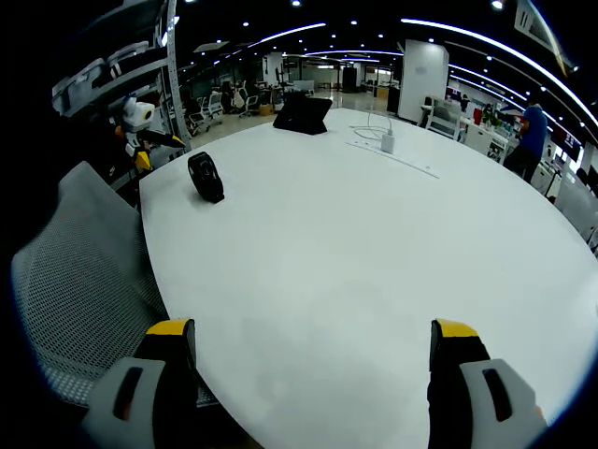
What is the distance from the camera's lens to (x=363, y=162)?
0.461 metres

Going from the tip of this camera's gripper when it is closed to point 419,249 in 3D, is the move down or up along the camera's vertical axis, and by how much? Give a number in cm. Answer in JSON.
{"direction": "up", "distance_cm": 3.3}

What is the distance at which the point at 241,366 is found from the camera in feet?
0.507

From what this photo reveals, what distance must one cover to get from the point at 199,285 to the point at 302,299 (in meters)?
0.134

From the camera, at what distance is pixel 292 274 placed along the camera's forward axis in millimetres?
237

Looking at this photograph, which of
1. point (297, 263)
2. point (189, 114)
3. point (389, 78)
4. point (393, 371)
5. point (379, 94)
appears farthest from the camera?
point (379, 94)

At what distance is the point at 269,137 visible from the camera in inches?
24.93

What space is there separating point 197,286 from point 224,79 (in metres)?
6.633

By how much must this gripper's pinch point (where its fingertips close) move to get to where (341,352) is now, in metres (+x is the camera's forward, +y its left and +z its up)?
(0.041, -0.029, -0.058)

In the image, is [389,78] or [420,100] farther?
[389,78]

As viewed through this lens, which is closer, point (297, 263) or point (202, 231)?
point (297, 263)

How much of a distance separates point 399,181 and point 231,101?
17.865ft

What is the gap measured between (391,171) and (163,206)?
540 millimetres

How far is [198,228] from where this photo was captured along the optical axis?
301mm

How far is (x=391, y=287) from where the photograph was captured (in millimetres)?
216

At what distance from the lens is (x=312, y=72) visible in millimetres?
4782

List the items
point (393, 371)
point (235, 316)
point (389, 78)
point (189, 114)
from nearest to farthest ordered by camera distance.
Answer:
point (393, 371) → point (235, 316) → point (189, 114) → point (389, 78)

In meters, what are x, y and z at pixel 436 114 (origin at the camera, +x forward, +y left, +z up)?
(2.054, -1.868, 1.667)

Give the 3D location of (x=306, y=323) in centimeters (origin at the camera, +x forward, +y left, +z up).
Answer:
(19.1, 0.1, -9.7)

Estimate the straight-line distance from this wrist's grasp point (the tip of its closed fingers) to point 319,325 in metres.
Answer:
0.074

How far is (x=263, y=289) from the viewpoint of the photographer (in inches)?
8.70

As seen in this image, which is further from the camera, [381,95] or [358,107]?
[381,95]

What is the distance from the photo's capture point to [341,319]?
0.632 feet

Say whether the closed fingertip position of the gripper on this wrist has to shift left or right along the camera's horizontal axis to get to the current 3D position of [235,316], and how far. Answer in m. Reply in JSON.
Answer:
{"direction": "left", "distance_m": 0.084}

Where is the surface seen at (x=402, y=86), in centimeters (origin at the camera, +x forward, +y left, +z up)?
(390.7, -258.3, 391.4)

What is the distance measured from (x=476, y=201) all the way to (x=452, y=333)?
1.524 ft

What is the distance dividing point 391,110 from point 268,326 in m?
6.372
